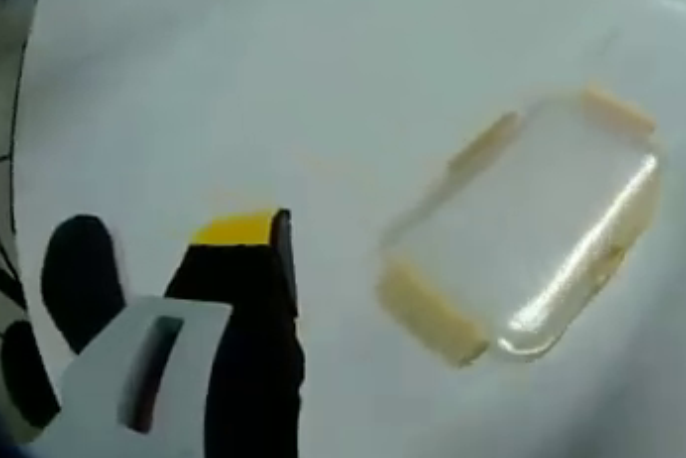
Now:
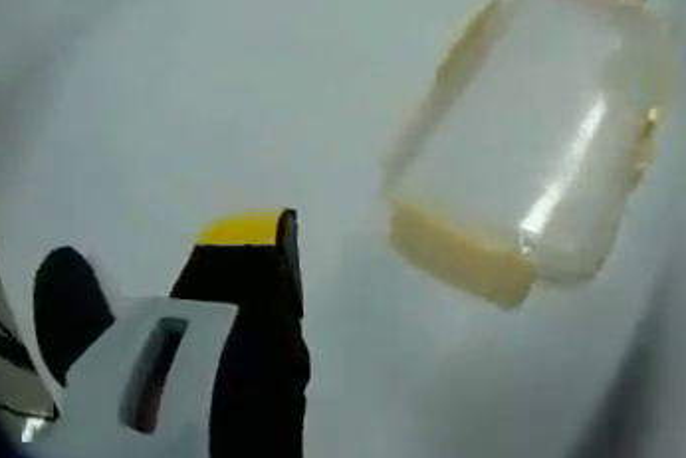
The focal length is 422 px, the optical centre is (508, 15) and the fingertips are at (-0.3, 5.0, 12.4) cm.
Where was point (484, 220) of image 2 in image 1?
[456, 294]
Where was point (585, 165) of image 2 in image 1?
[557, 269]
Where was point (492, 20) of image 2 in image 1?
[505, 130]
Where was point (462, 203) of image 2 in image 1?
[443, 275]
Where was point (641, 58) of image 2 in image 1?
[632, 186]
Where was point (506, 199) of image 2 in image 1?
[480, 283]
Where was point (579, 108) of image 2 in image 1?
[570, 221]
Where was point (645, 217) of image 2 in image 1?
[595, 322]
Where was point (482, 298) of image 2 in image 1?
[438, 352]
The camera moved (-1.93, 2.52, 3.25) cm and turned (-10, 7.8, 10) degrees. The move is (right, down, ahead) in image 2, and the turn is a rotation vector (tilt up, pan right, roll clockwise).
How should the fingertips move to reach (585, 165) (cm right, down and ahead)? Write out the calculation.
In image 1: (557, 269)
Lens distortion: too large to triangulate
Depth by eye ≈ 18.8 cm
Right of the camera ≈ 3.7 cm
Down from the camera ≈ 7.1 cm
From the fingertips = (right, down, depth) - fingertips = (3.7, 7.1, 18.8) - (-0.3, 5.0, 12.4) = (4.0, 2.1, 6.4) cm
Between the fingers? no
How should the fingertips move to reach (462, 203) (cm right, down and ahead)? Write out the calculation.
In image 1: (443, 275)
Lens distortion: significant, but it mostly cancels in the depth
With the camera's turn undone = (443, 275) rotated by (10, -7.8, -10) degrees = (429, 198)
Shift in x = 429 - 462 = -33 px
Pixels from centre = 429 - 508 = -79 px
Depth = (focal length * move right - pixels from centre * move ahead) / shift = (422 * (-1.93) - (-79) * 3.25) / (-33) = (-814.46 - (-256.75)) / (-33) = -557.71 / (-33) = 16.9 cm
Right of the camera ≈ -2.0 cm
Down from the camera ≈ 8.1 cm
From the fingertips = (right, down, depth) - fingertips = (-2.0, 8.1, 16.9) - (-0.3, 5.0, 12.4) = (-1.7, 3.1, 4.5) cm
Between the fingers? no
